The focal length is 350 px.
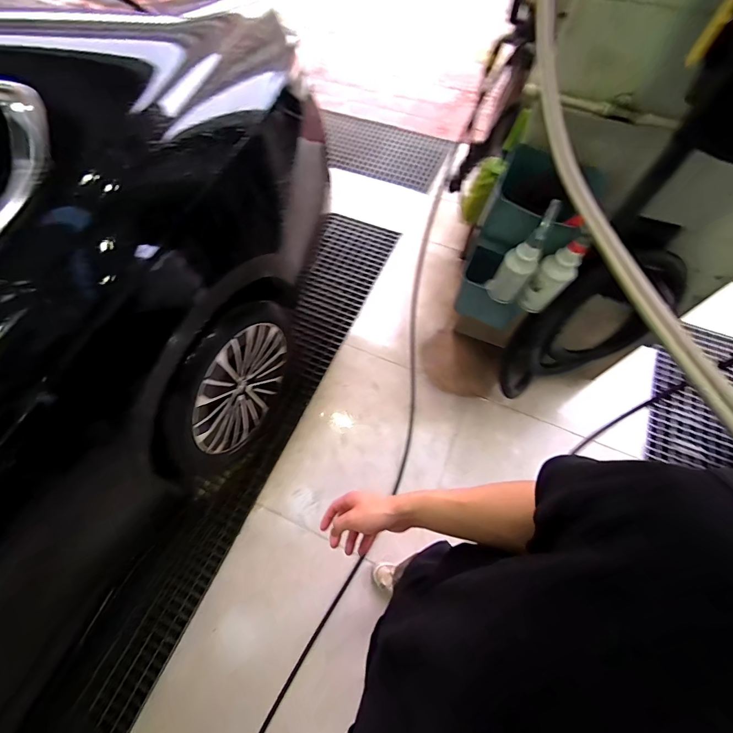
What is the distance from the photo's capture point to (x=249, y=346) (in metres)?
1.155

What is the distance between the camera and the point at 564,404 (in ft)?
4.684

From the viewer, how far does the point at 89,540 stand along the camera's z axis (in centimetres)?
113.1

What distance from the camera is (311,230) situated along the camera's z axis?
4.547ft

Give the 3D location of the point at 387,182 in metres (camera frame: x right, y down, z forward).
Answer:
(0.131, -1.135, 2.163)

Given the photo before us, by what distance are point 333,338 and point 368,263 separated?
478 millimetres

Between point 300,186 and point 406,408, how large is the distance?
0.932 meters

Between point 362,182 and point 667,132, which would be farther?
point 362,182

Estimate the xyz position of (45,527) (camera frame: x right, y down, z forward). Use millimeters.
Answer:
(-940, 472, 1029)

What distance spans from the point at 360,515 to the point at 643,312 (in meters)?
0.418

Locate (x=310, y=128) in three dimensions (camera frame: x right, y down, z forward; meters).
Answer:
(-0.187, -0.789, 1.163)

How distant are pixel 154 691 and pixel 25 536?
649 mm

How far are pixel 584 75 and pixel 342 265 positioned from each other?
1232 mm

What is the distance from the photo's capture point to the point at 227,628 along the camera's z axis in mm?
1211

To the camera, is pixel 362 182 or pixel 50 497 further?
pixel 362 182

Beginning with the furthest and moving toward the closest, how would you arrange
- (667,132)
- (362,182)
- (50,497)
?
1. (362,182)
2. (50,497)
3. (667,132)

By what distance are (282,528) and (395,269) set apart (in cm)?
133.5

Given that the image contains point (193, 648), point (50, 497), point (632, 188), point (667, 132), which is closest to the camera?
point (667, 132)

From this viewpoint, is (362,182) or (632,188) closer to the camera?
(632,188)

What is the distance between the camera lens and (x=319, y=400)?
1548mm

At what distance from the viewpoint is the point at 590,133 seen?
31.75 inches

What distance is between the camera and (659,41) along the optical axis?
0.644 metres

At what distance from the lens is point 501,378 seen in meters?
1.282
